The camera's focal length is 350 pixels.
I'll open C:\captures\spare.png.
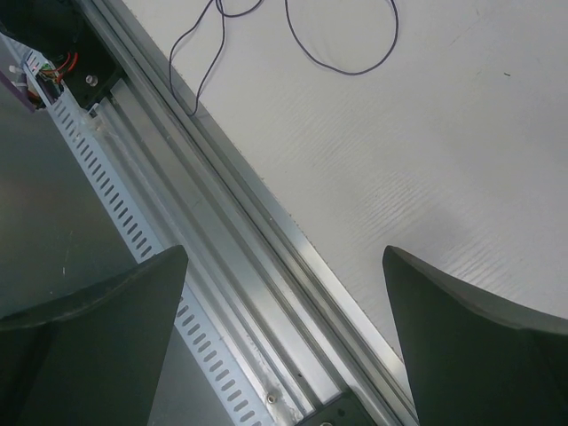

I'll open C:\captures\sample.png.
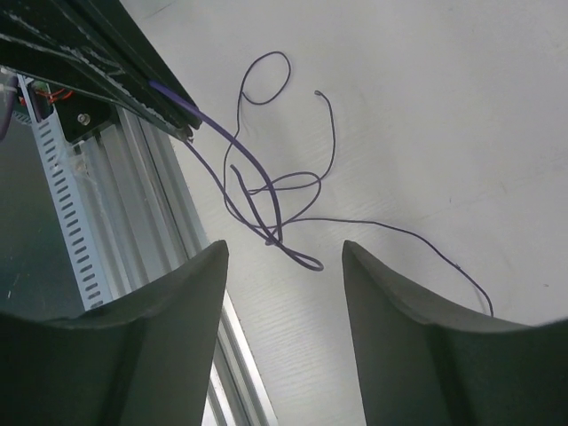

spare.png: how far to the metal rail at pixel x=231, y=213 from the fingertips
Roughly 19.9 cm
